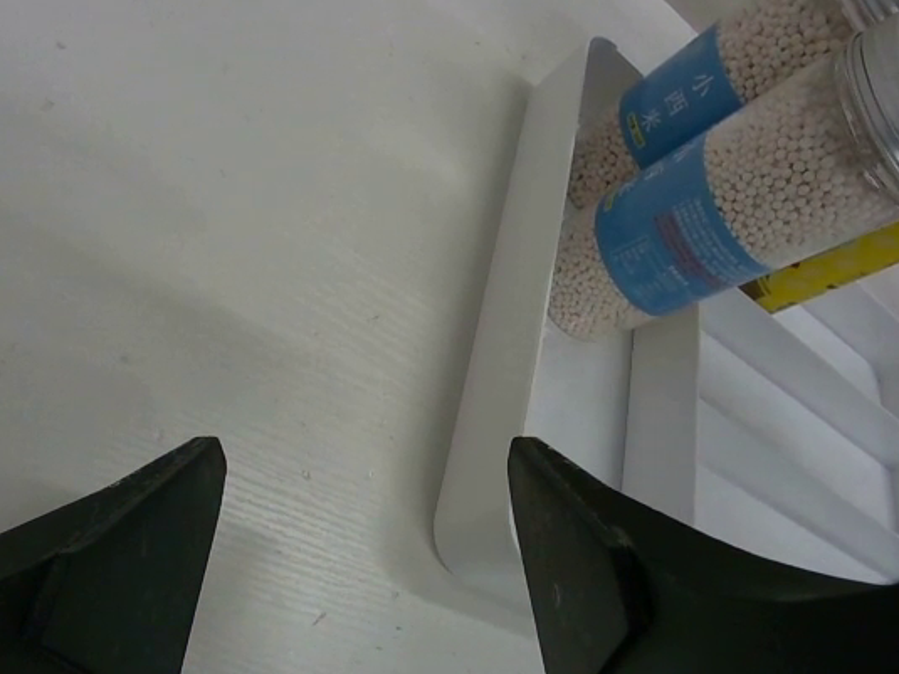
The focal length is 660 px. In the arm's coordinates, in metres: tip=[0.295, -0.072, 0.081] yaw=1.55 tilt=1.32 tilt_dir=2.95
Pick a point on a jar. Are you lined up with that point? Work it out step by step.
Jar: at (824, 163)
Spot straight below the gripper: (246, 505)
Gap right in the image ≈ 0.128 m
Gap up in the image ≈ 0.097 m
Image right, in the arm's axes = (cos(yaw), sin(yaw)) = (cos(1.55), sin(1.55)) = (0.021, 1.000)
Image up, in the arm's axes = (-sin(yaw), cos(yaw)) = (-1.000, 0.021)
Move = gap right · image right + gap up · image up = 0.128 · (0.021, 1.000) + 0.097 · (-1.000, 0.021) = (-0.094, 0.130) m
Target = tip + move = (0.295, -0.072) + (-0.094, 0.130) = (0.201, 0.058) m
Length of the move = √((-0.094)² + 0.130²) = 0.160 m
Lined up (within 0.02 m)? 0.160 ≥ 0.02, so no
